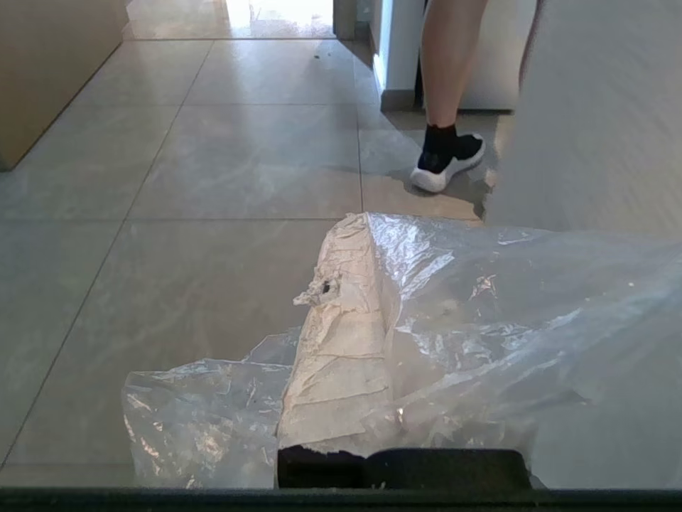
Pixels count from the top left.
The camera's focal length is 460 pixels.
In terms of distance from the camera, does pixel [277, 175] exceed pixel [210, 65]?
no
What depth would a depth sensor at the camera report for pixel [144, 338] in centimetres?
93.0 centimetres
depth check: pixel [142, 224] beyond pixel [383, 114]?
no
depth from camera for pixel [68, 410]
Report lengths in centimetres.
81.8 centimetres
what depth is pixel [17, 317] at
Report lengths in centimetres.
96.3 centimetres
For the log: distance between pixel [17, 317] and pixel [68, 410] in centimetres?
28.6 centimetres
